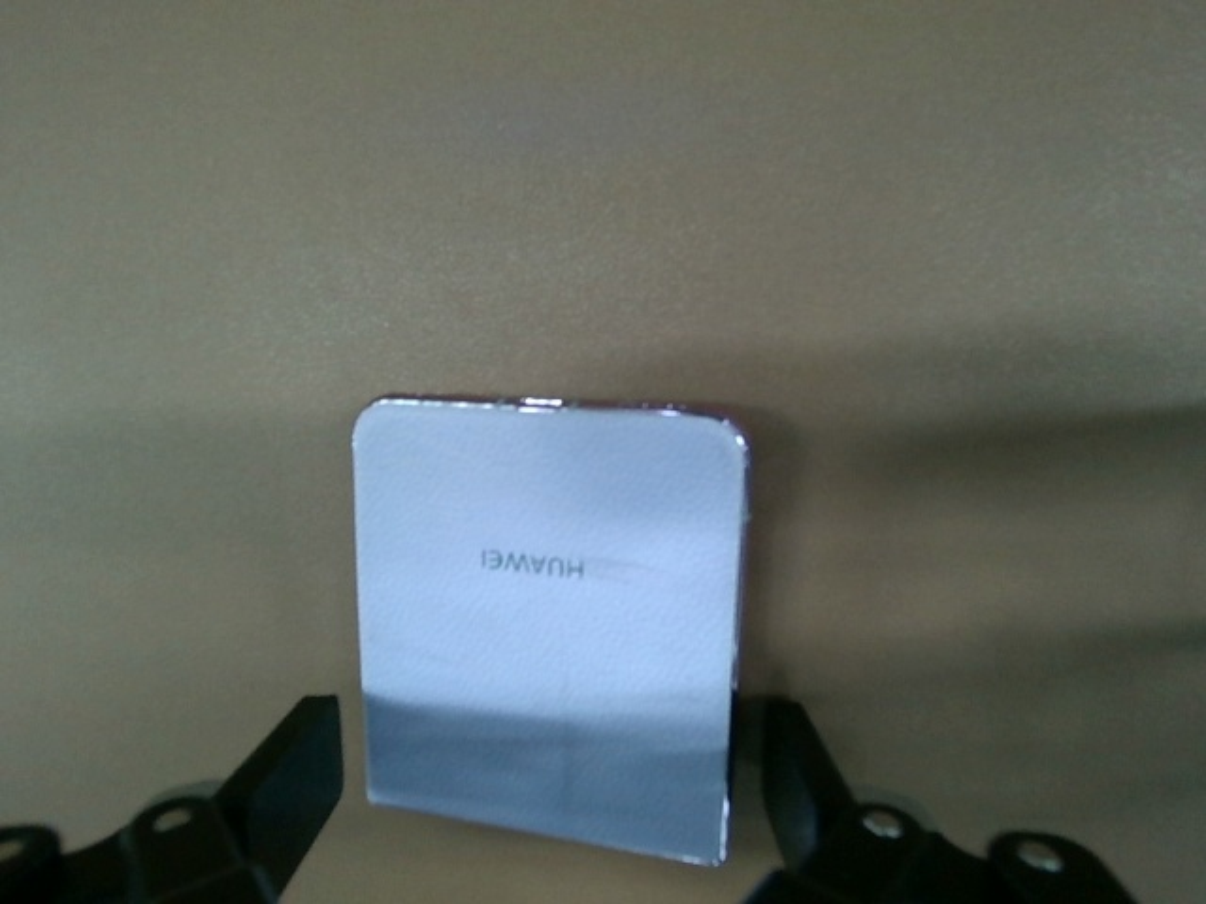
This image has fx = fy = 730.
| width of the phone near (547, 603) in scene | 7.3 cm. |
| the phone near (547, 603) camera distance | 13.5 cm. |
